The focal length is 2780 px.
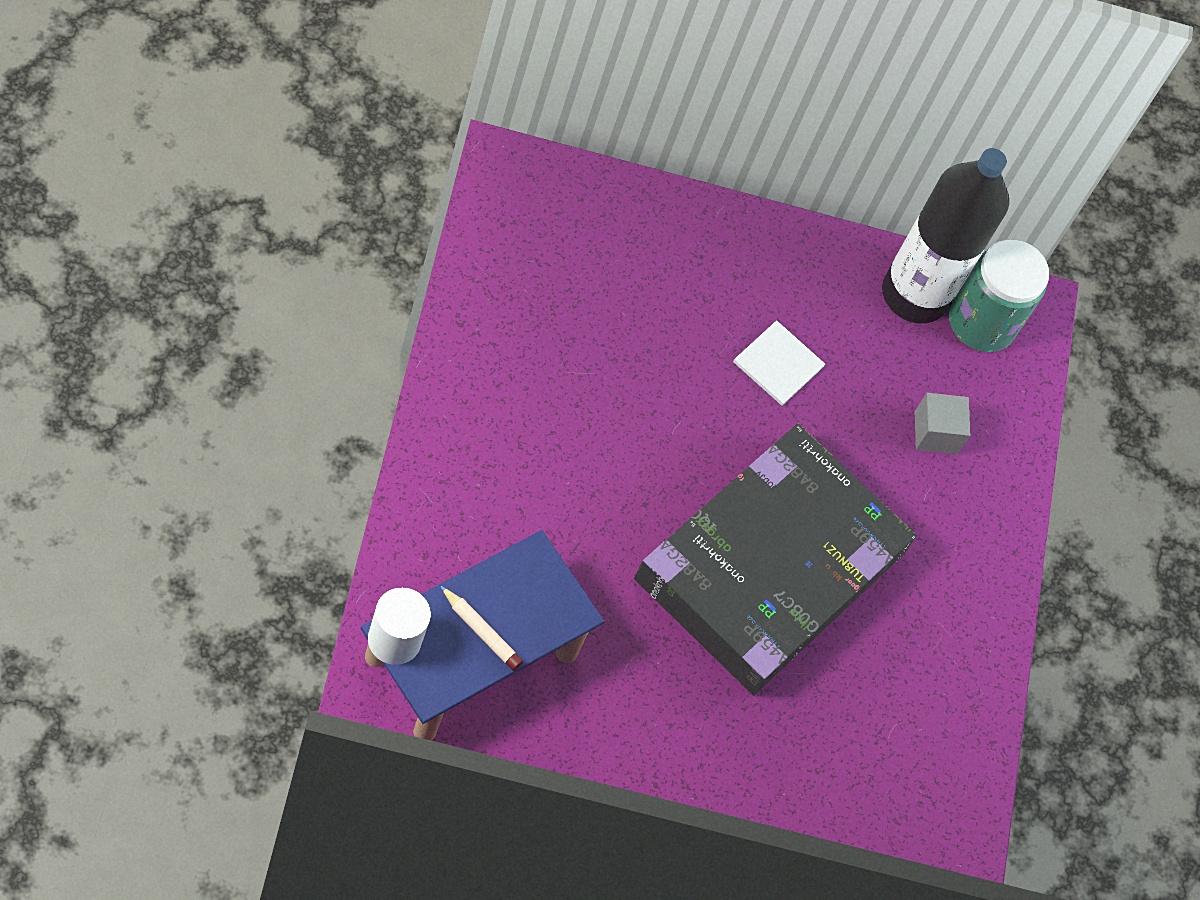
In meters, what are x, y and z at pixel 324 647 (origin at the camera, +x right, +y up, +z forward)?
(-0.403, -0.289, 4.072)

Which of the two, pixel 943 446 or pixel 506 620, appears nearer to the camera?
pixel 506 620

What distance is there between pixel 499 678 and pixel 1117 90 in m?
1.088

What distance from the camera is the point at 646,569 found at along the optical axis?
316.6 cm

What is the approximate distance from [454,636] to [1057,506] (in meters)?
1.643

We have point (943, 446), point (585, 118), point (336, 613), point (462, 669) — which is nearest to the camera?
point (462, 669)

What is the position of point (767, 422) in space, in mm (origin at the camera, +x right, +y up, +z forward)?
(201, 33, 3331)

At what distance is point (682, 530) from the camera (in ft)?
10.448

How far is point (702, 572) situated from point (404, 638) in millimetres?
399

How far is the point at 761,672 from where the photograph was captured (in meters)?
3.124

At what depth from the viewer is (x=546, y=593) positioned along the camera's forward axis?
121.09 inches

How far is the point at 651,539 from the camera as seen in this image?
3.232 metres

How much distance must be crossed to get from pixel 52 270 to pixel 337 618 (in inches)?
28.00

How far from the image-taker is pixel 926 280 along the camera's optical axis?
3.347 meters

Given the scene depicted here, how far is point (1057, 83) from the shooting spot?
3423 mm

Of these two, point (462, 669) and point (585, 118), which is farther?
point (585, 118)

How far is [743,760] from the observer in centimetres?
313.1
